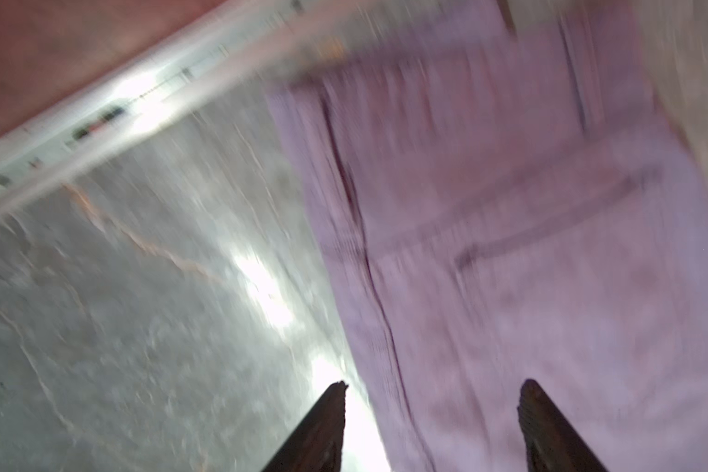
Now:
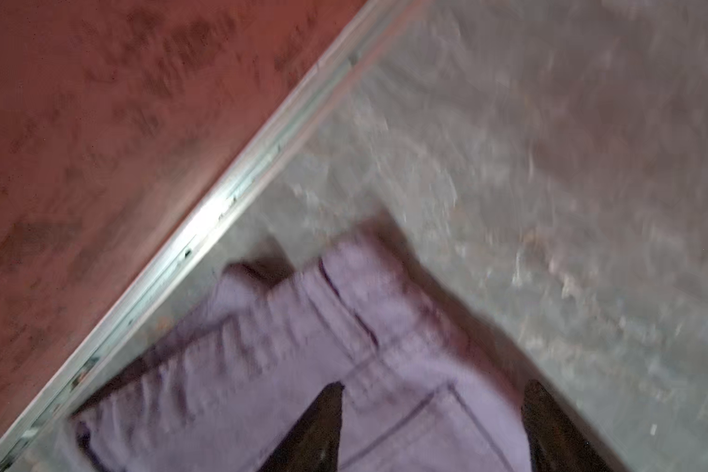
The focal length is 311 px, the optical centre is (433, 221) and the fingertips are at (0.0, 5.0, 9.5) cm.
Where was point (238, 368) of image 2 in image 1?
[483, 95]
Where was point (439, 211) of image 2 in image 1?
[672, 16]
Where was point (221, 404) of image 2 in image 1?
[465, 125]
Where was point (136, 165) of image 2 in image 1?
out of view
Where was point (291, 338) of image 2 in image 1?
[537, 83]
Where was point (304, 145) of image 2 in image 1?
out of view
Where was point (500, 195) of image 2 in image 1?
out of view
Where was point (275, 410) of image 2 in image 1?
[513, 149]
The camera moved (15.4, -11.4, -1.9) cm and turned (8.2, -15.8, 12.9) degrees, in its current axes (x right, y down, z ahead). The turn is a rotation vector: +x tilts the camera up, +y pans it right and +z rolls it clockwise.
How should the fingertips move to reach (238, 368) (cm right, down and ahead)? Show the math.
Match in image 1: (483, 95)
Lens distortion: small
With the camera's turn undone = (483, 95) rotated by (-8.2, 15.8, -12.9) degrees = (545, 119)
Disparity in x = 545 - 238 = 307 px
Pixels from centre = 545 - 433 = 112 px
Depth = (focal length * move right - pixels from centre * move ahead) / disparity = (311 * 15.4 - 112 * (-1.9)) / 307 = (4789.4 - (-212.8)) / 307 = 5002.2 / 307 = 16.3 cm
Right of the camera ~ -10.3 cm
Down from the camera ~ 7.2 cm
Offset = (right, down, depth) - fingertips = (-10.3, 7.2, 16.3) - (0.0, 5.0, 9.5) = (-10.3, 2.2, 6.8) cm
Would the fingertips close on that exact spot? no
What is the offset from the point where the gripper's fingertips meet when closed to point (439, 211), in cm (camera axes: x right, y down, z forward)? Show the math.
Match in image 1: (672, 16)
Lens distortion: small
With the camera's turn undone = (672, 16) rotated by (-8.2, 15.8, -12.9) degrees = (745, -33)
Disparity in x = 745 - 439 = 306 px
Pixels from centre = 745 - 433 = 312 px
Depth = (focal length * move right - pixels from centre * move ahead) / disparity = (311 * 15.4 - 312 * (-1.9)) / 306 = (4789.4 - (-592.8)) / 306 = 5382.2 / 306 = 17.6 cm
Right of the camera = (x - centre x) * depth / focal length = (439 - 433) * 17.6 / 311 = 0.3 cm
Down from the camera = (y - centre y) * depth / focal length = (211 - 221) * 17.6 / 311 = -0.6 cm
Offset = (right, down, depth) - fingertips = (0.3, -0.6, 17.6) - (0.0, 5.0, 9.5) = (0.3, -5.6, 8.1) cm
Would the fingertips close on that exact spot? no
